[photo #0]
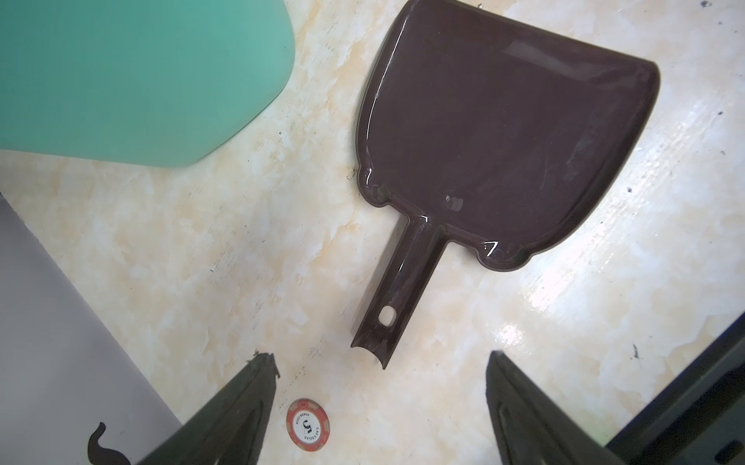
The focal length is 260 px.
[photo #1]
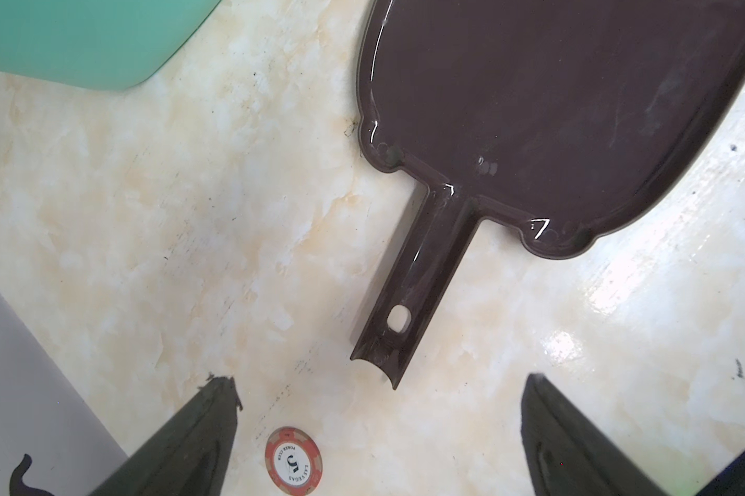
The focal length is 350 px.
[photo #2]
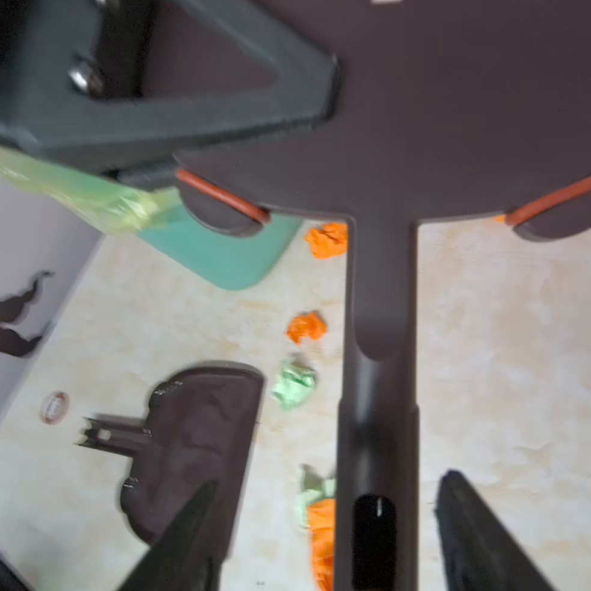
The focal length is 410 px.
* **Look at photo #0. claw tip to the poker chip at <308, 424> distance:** 17.9 centimetres.
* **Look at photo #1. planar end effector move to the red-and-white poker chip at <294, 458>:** 5.0 centimetres to the left and 15.3 centimetres down.
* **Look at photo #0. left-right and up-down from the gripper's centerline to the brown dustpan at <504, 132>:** 8.8 centimetres to the right and 5.9 centimetres up.
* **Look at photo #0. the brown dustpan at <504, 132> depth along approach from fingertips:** 12.0 centimetres.
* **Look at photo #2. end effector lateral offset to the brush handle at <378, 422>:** 1.3 centimetres to the right.
